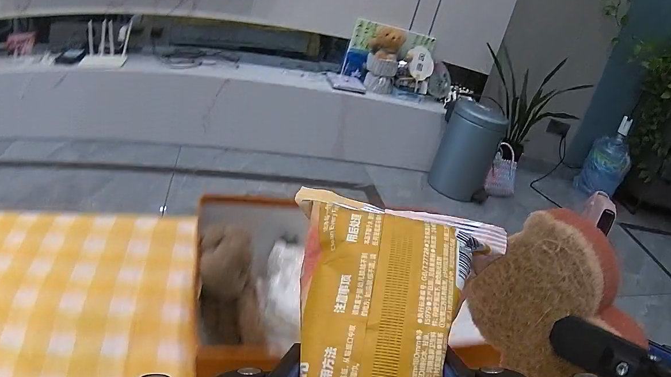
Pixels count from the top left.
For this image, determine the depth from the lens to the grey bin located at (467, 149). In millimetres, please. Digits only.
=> 1699
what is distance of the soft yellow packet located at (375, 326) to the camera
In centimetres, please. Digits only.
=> 12.9
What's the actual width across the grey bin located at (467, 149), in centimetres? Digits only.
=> 22.9
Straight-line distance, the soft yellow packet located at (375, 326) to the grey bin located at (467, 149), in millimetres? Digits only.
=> 1674
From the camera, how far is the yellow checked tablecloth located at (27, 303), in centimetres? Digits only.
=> 36.4
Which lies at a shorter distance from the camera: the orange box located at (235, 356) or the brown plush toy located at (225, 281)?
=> orange box
